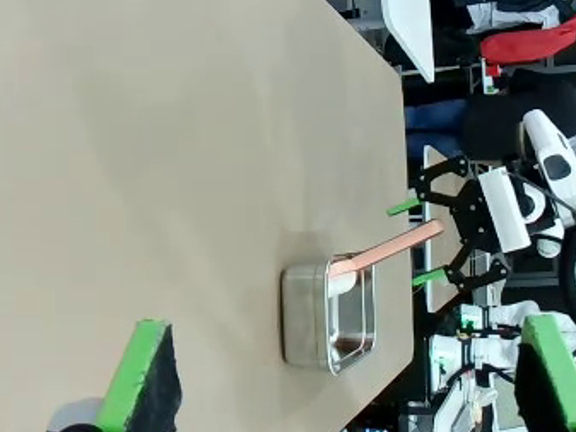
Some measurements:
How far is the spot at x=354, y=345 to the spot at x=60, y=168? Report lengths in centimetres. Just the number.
48.7
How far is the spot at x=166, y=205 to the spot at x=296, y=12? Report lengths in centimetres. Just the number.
36.2
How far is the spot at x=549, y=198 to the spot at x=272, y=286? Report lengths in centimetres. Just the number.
29.0
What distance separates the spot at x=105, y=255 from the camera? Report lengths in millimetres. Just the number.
397
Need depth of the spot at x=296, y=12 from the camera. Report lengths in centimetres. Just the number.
71.8
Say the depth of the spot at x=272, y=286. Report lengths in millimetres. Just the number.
633
